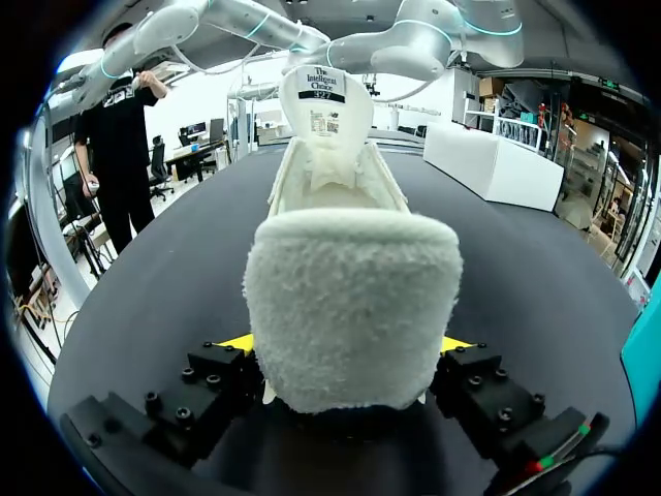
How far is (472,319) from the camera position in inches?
6.02

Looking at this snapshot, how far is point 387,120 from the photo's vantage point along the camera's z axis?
3.321 m

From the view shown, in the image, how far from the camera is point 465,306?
165 millimetres

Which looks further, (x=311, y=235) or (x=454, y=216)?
(x=454, y=216)

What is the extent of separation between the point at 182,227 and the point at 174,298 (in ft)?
0.540

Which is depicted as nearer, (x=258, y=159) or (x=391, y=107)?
(x=258, y=159)

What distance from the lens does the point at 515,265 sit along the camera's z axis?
21.3cm

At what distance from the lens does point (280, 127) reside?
3531mm

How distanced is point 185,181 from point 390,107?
420.5 centimetres

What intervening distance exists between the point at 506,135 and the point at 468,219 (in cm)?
380.9

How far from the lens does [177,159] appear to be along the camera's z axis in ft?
4.074

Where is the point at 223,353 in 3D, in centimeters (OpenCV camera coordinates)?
(-4.7, 3.8, 6.8)

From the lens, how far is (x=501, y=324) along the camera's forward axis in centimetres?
14.5

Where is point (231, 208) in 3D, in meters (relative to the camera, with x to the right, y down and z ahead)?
(-0.188, -0.076, 0.317)

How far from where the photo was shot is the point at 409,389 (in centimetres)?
6.2

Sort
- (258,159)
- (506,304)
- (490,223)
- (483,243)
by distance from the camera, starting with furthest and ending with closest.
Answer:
(258,159) > (490,223) > (483,243) > (506,304)

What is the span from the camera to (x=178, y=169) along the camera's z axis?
313.3cm

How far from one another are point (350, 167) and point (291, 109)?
62mm

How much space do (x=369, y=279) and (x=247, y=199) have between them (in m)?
0.359

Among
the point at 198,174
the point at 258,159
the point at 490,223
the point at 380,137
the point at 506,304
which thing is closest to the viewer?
the point at 506,304

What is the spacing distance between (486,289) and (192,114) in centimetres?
564.5

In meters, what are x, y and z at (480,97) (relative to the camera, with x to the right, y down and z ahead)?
(2.949, -3.427, 3.112)
